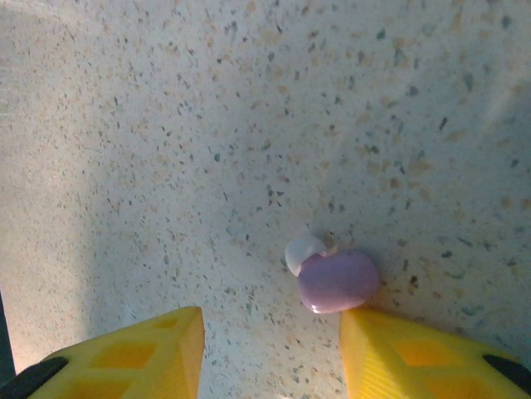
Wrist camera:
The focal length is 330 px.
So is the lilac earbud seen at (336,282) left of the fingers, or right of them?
The lilac earbud seen at (336,282)? right.

